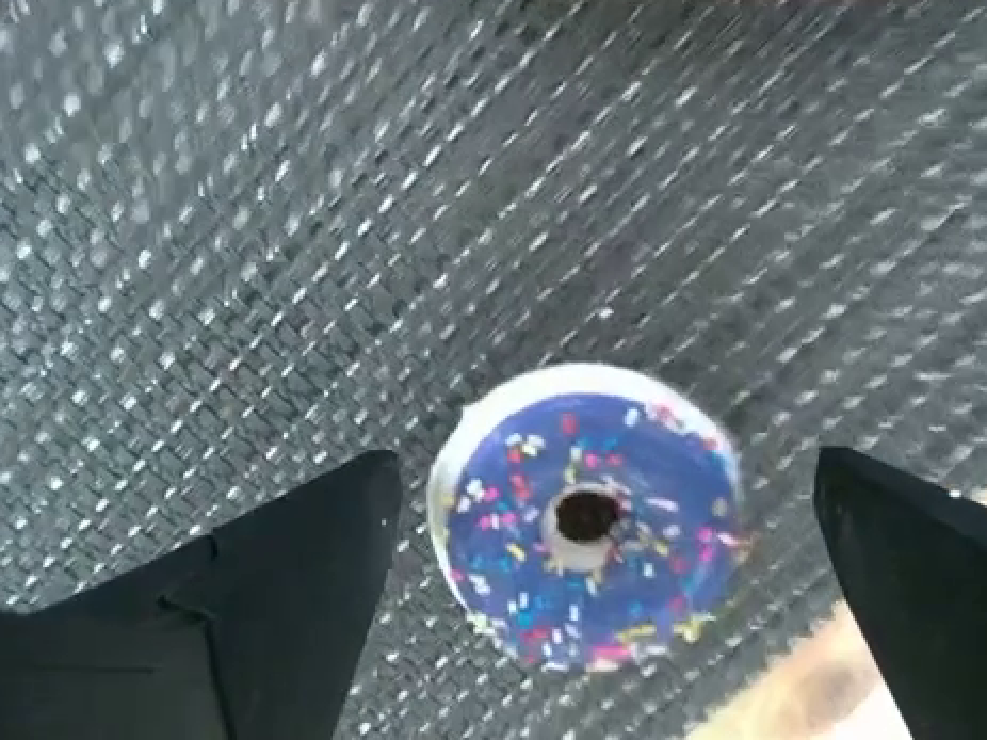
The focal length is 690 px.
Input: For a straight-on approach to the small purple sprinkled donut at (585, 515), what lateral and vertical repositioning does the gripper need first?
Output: To center the small purple sprinkled donut at (585, 515) on the tool axis, the gripper moves 5 mm left and 3 mm down.
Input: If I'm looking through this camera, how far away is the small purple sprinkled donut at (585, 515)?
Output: Relative to the camera, the small purple sprinkled donut at (585, 515) sits at a depth of 107 mm.
